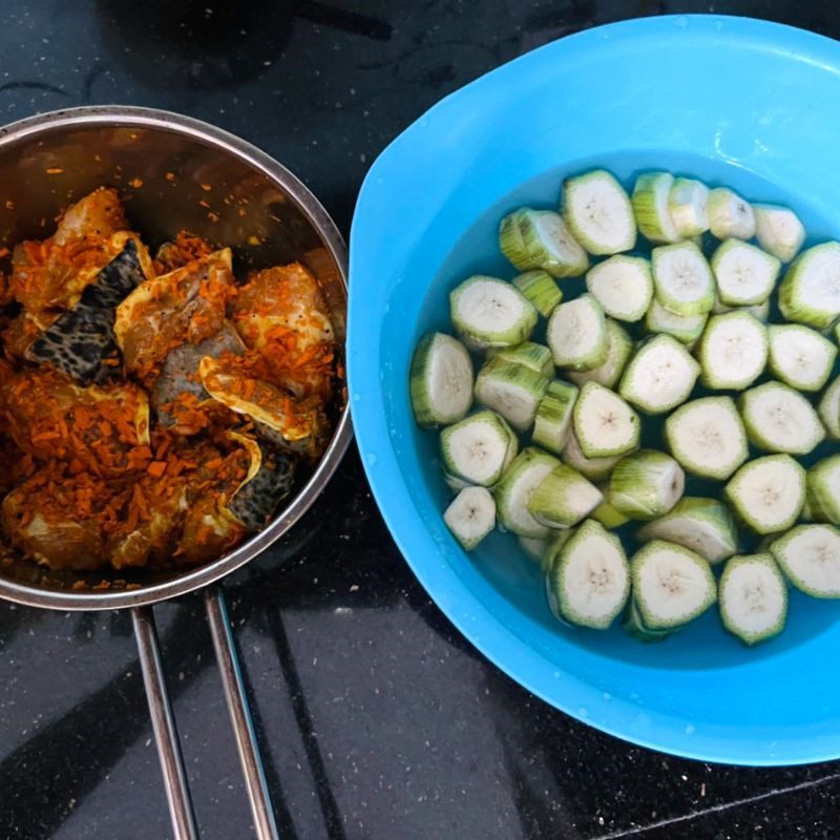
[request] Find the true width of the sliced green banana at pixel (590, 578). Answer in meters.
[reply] 0.031
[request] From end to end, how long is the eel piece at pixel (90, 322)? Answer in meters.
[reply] 0.058
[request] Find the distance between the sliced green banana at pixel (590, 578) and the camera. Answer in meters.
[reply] 0.481
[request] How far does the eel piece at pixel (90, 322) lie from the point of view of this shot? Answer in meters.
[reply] 0.499
